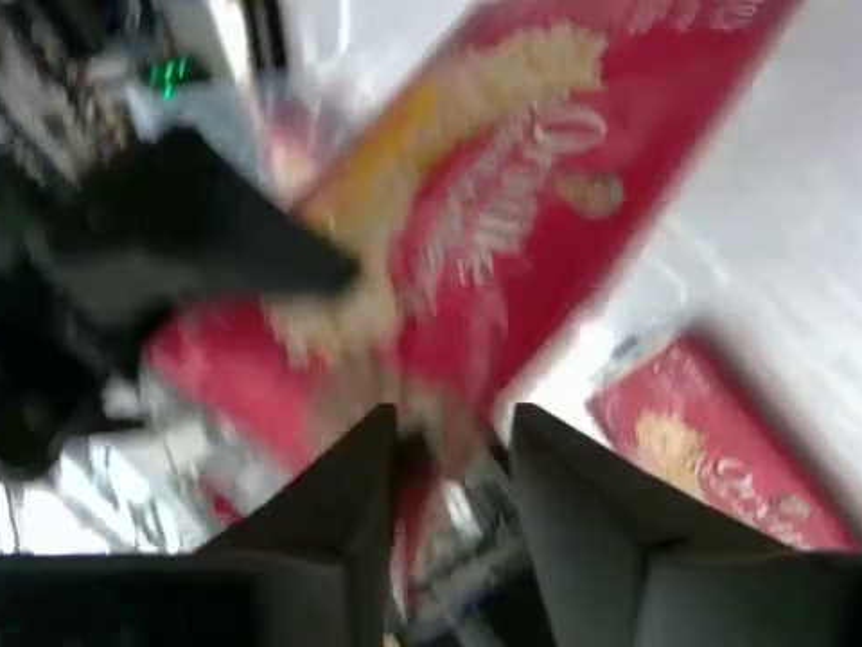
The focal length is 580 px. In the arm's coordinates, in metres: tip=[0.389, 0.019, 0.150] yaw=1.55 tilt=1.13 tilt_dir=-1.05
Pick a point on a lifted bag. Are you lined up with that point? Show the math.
Lifted bag: at (554, 198)
Where the gripper would land, going straight down: (468, 430)
Error right in the picture: about -0.031 m (measured in the arm's xy plane; from this camera angle, the point appears right of the landing spot)
Error up in the picture: about 0.019 m
Picture right, in the arm's axes = (cos(yaw), sin(yaw)) = (cos(1.55), sin(1.55)) = (0.021, 1.000)
Picture up, in the arm's axes = (-sin(yaw), cos(yaw)) = (-1.000, 0.021)
Move = error right * picture right + error up * picture up = -0.031 * (0.021, 1.000) + 0.019 * (-1.000, 0.021) = (-0.020, -0.031) m
Goal = tip + move = (0.389, 0.019) + (-0.020, -0.031) = (0.369, -0.012) m
Length of the move = sqrt((-0.020)^2 + (-0.031)^2) = 0.037 m
Lined up (within 0.02 m)? 0.037 >= 0.02, so no
